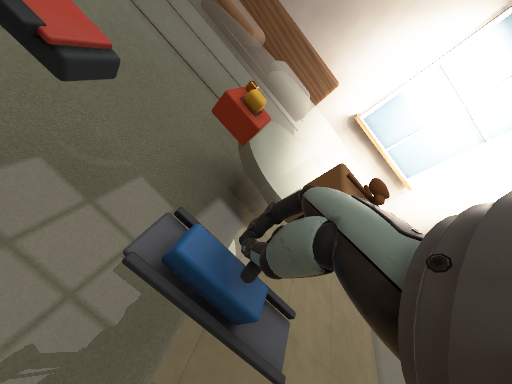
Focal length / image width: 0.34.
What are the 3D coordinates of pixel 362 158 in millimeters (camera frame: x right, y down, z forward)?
(1466, -461, 2661)

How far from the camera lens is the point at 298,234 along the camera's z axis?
8.0cm

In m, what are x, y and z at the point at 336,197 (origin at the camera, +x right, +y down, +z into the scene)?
(0.037, 0.003, 0.089)

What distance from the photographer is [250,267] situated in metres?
0.141

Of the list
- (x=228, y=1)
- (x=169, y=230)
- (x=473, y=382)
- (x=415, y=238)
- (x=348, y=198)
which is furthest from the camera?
(x=228, y=1)

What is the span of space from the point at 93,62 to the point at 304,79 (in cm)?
223.2

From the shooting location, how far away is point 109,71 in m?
0.207

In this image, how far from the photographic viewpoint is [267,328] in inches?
7.53

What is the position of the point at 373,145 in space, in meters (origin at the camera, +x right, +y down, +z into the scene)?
(1.541, -0.610, 2.535)

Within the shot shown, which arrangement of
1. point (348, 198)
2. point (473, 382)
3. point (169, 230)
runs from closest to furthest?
1. point (473, 382)
2. point (348, 198)
3. point (169, 230)

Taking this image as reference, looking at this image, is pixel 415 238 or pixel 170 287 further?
pixel 170 287

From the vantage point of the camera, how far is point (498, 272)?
29mm

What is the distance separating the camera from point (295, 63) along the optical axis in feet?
6.519

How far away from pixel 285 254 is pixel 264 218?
6.7cm

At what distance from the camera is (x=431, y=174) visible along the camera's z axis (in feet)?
8.175

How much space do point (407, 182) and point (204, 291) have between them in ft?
10.520

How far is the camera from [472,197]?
6.562 feet

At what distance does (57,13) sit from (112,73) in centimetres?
5.3

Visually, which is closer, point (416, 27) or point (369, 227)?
point (369, 227)

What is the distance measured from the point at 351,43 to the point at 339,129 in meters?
0.914

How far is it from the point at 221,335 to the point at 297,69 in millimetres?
2361

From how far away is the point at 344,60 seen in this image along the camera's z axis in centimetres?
218.6

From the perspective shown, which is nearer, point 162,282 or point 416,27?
point 162,282
